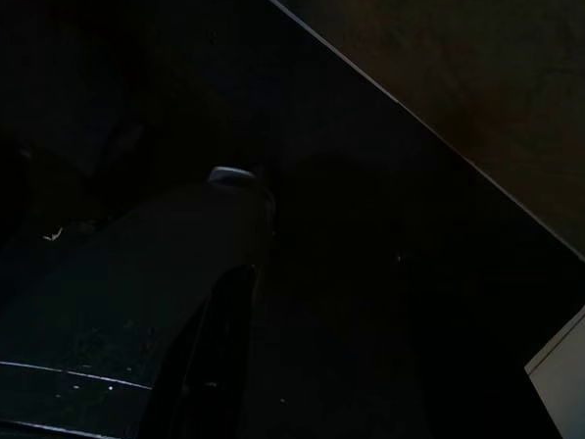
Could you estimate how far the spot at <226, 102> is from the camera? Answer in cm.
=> 59.8 centimeters
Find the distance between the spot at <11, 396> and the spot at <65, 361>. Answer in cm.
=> 1.3 centimeters
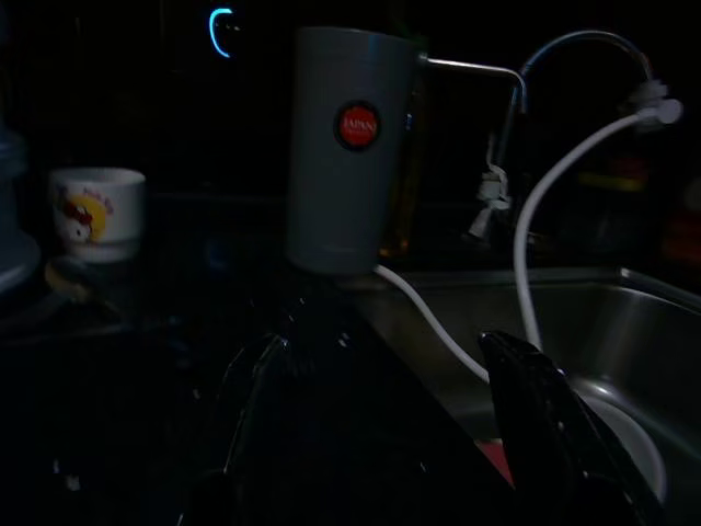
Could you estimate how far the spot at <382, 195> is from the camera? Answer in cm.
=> 49.2 centimeters
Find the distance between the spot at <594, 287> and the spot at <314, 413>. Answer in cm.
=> 56.8 centimeters
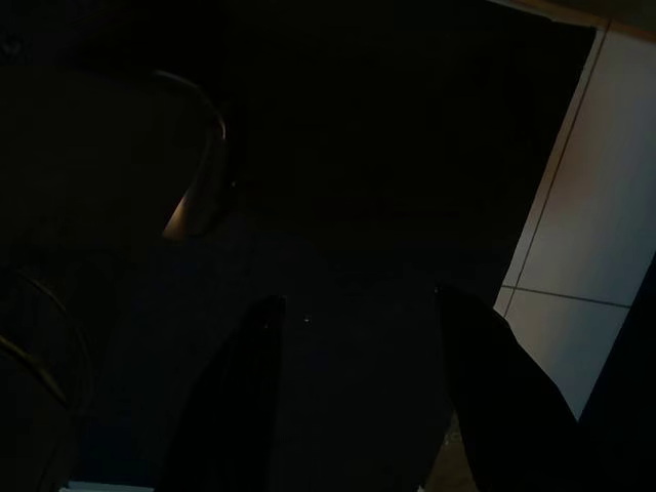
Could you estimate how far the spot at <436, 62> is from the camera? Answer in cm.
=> 61.0 centimeters
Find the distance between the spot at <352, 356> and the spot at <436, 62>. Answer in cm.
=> 49.3 centimeters
